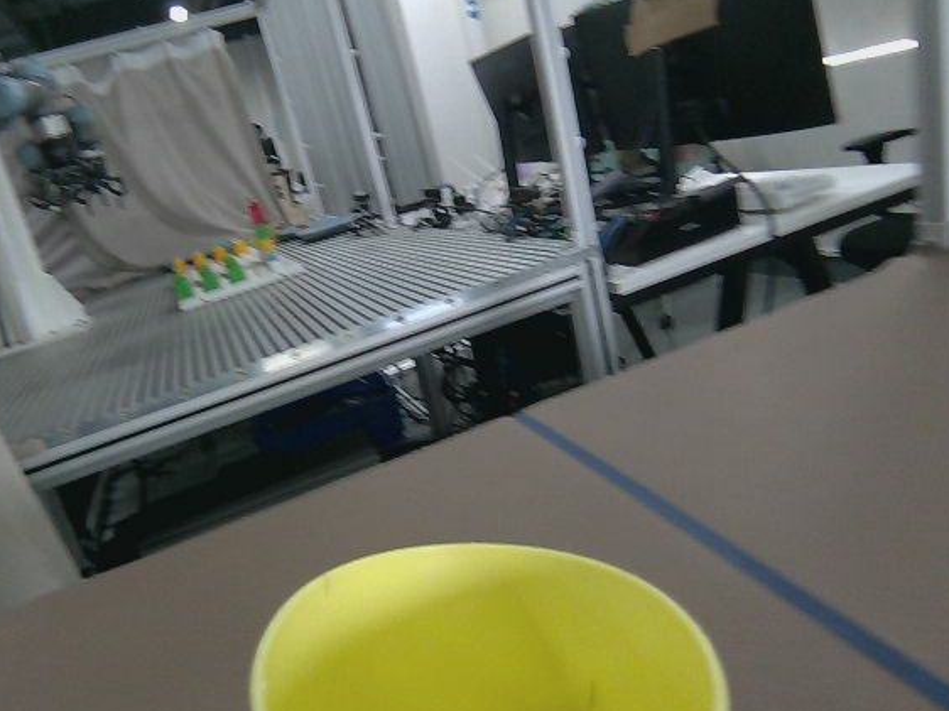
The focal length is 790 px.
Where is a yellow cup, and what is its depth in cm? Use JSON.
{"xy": [488, 674], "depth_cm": 16.0}
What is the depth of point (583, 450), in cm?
53.1
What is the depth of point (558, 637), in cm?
15.5
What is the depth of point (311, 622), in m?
0.15
